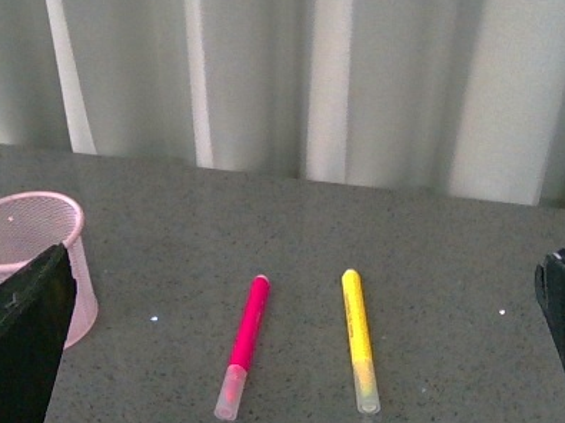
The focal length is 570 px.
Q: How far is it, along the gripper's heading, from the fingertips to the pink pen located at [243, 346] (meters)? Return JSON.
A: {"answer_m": 0.217}
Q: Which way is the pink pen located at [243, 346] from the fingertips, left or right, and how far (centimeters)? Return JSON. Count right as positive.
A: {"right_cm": -1.4}
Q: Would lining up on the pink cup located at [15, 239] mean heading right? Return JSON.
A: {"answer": false}
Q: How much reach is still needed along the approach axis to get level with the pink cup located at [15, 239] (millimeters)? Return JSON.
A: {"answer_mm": 267}
